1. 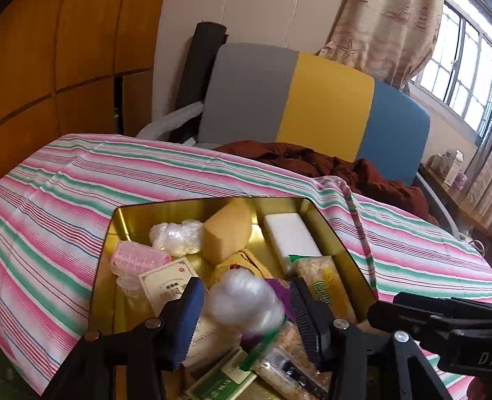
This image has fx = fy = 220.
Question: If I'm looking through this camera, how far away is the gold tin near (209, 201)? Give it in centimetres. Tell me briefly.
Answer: 27.8cm or so.

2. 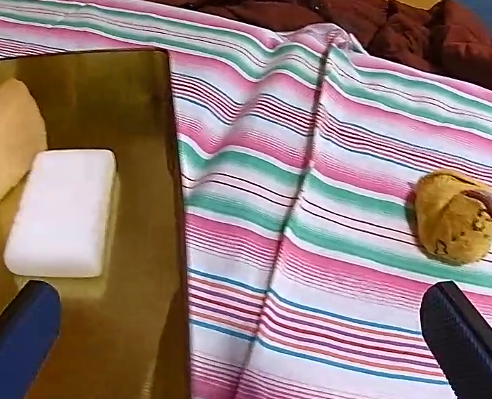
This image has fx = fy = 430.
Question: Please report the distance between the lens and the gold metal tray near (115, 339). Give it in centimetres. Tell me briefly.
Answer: Its depth is about 22.1cm.

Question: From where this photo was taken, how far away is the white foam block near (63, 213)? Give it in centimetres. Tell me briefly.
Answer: It's about 24.6cm away.

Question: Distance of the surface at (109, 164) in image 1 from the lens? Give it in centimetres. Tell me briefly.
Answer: Close to 41.3cm.

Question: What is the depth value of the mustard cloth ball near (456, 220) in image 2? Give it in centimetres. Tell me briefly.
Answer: Estimated at 25.9cm.

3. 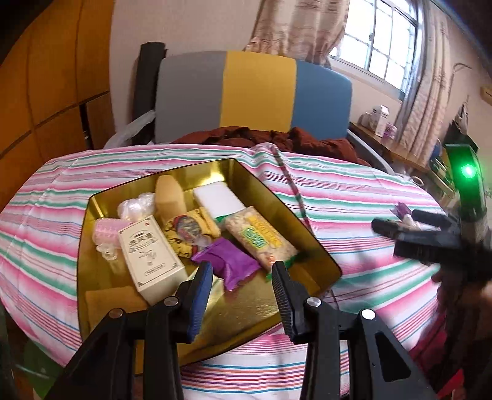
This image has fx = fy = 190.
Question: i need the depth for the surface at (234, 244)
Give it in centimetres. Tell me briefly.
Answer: It's about 24.5cm away.

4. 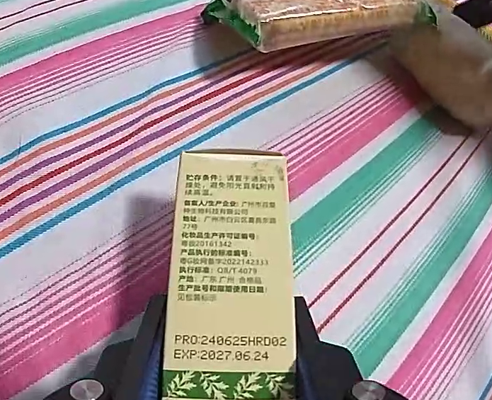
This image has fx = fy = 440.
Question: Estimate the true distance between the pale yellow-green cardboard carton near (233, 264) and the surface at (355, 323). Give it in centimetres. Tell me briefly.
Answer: About 6.3cm, straight-line.

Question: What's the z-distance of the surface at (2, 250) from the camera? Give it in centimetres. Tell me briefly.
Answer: Close to 12.1cm.

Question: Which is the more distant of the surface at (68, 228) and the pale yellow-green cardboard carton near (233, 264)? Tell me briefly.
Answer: I'd go with the surface at (68, 228).

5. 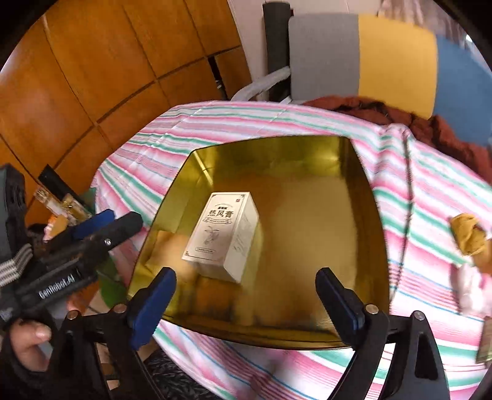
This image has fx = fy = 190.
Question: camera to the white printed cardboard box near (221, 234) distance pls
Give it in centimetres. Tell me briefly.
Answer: About 19.4cm from the camera.

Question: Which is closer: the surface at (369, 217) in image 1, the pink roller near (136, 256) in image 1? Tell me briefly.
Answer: The pink roller near (136, 256) in image 1 is the nearer one.

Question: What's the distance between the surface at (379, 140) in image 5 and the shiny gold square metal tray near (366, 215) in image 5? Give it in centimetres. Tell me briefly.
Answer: About 23.2cm, straight-line.

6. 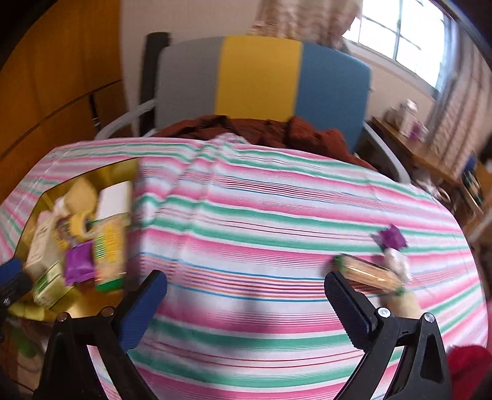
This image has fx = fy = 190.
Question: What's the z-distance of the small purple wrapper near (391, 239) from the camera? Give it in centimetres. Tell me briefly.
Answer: The small purple wrapper near (391, 239) sits about 24.8cm away.

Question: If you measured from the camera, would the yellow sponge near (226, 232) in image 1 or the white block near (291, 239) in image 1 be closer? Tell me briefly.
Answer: The closer one is the yellow sponge.

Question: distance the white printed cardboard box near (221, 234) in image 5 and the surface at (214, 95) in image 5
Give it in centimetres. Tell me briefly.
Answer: Straight line: 121.1cm.

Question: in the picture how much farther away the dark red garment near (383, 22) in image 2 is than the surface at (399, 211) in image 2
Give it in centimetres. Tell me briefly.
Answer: About 46.4cm.

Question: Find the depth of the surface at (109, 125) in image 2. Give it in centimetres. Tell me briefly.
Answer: Maybe 33.6cm.

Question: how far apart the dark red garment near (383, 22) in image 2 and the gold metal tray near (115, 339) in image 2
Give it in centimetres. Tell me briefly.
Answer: Around 77.5cm, point to point.

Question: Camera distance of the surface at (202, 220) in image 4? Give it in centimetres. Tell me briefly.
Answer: It's 11.2cm away.

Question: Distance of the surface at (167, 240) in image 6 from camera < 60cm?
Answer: yes

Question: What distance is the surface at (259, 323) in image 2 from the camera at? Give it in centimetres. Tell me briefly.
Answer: Roughly 23.4cm from the viewpoint.

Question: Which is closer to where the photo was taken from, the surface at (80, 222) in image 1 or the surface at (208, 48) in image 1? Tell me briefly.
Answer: Should be the surface at (80, 222) in image 1.

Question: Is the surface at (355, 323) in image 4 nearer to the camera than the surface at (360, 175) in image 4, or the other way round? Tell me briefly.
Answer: The surface at (355, 323) in image 4 is nearer.

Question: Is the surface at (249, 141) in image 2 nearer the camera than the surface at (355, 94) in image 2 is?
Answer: yes

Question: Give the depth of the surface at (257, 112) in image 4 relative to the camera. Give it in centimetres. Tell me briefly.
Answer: It's about 18.1cm away.

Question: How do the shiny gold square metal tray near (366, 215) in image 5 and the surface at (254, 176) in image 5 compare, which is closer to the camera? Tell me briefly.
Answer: The shiny gold square metal tray near (366, 215) in image 5 is nearer the lens.

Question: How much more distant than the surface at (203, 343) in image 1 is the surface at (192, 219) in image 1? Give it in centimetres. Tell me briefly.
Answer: 12.6cm more distance.

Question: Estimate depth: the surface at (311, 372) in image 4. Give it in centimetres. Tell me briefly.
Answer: Its depth is about 8.5cm.

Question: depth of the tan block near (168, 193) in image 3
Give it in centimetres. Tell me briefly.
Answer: It's 25.3cm away.

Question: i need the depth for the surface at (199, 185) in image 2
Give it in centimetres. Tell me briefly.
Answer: Close to 30.4cm.

